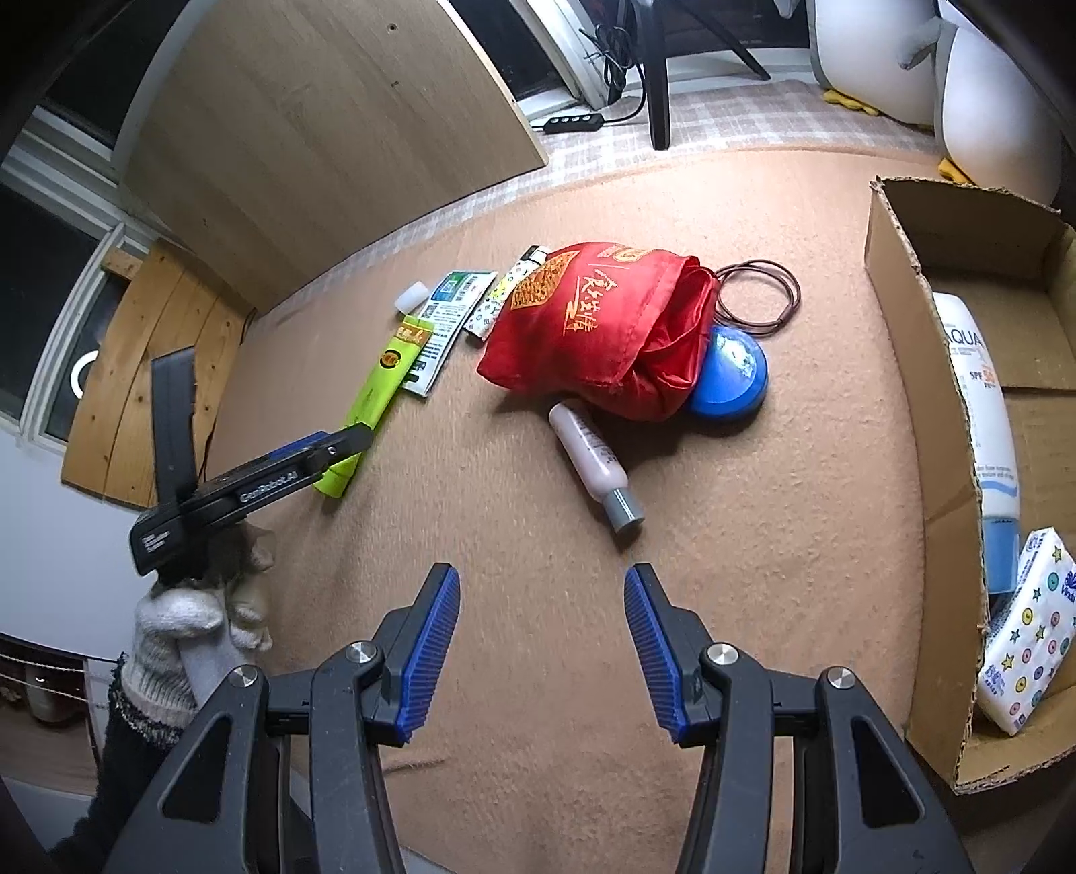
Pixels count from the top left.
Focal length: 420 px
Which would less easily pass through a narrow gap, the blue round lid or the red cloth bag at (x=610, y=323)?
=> the red cloth bag
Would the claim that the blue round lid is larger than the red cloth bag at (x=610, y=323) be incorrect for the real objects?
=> yes
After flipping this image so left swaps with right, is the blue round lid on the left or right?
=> left
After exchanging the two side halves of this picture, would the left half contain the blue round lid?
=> yes
